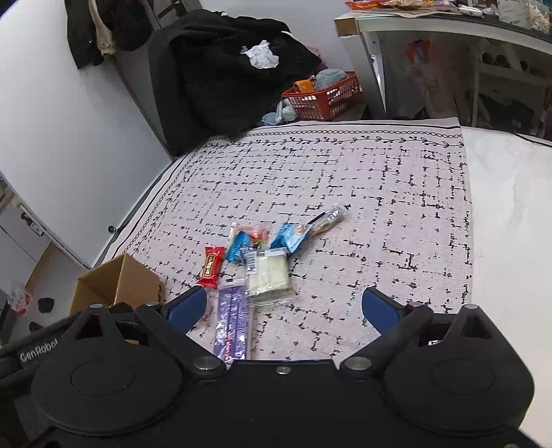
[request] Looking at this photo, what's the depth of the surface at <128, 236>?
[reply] around 51.7cm
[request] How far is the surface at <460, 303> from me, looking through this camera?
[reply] around 22.0cm
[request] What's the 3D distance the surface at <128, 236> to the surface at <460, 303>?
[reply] around 62.5cm
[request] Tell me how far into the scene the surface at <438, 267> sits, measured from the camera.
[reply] around 25.3cm
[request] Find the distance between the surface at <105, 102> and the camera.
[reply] around 109.5cm
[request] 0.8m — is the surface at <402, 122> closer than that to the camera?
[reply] yes
